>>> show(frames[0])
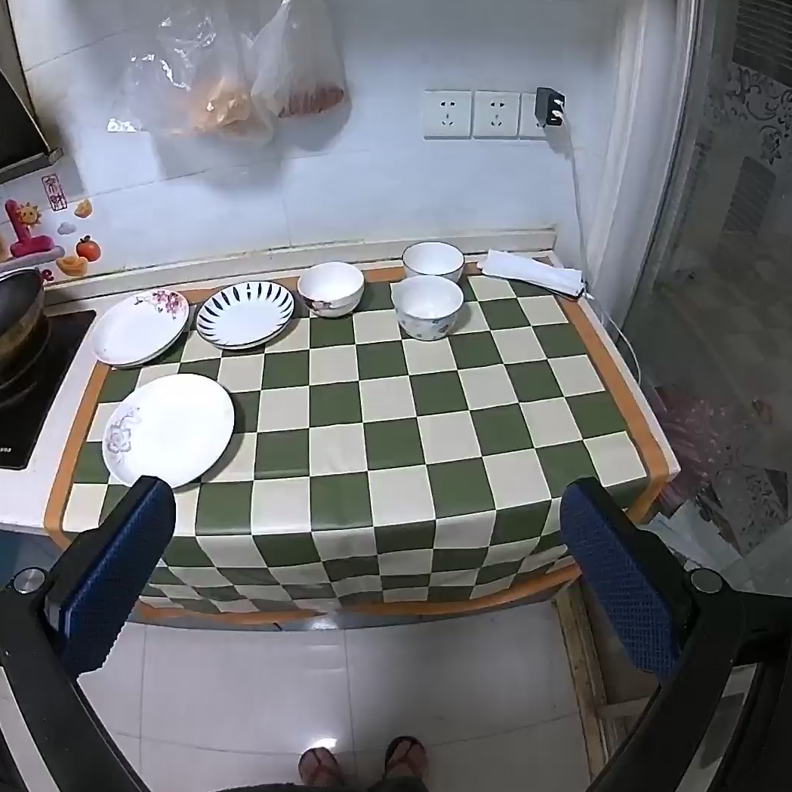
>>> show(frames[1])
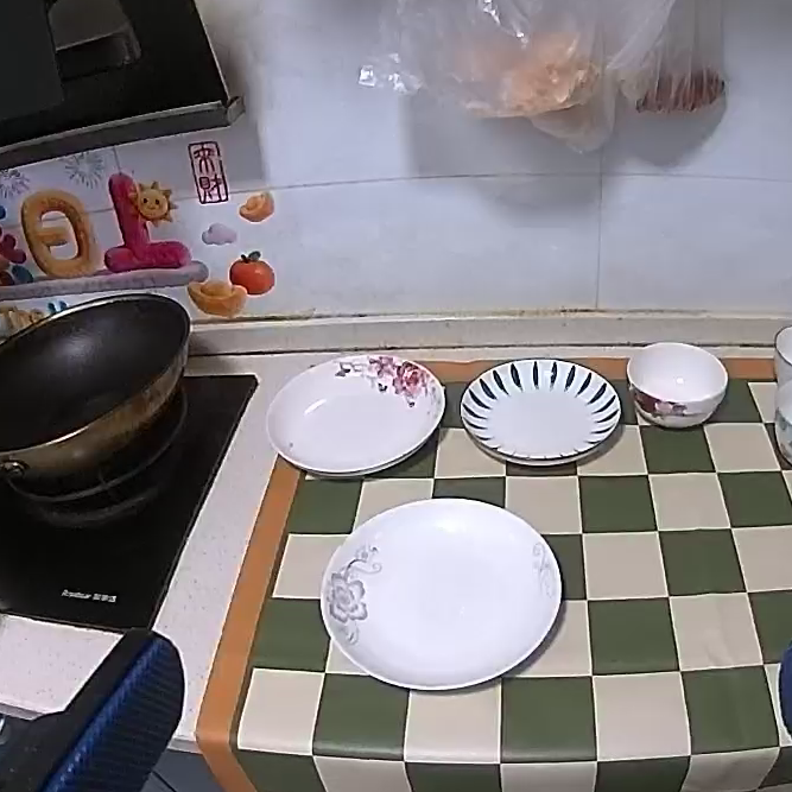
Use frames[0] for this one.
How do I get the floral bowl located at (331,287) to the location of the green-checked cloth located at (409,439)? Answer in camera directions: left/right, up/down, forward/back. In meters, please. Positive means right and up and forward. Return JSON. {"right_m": 0.117, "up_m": -0.222, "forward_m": -0.188}
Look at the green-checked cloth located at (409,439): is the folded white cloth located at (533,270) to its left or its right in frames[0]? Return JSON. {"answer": "right"}
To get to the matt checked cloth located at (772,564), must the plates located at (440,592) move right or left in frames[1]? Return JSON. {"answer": "right"}
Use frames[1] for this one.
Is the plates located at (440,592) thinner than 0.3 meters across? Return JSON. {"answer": true}
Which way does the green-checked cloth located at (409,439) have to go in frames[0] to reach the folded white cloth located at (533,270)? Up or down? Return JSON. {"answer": "up"}
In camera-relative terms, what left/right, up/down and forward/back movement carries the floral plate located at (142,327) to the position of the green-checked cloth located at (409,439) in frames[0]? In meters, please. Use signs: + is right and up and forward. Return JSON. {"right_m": 0.480, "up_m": -0.158, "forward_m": -0.207}
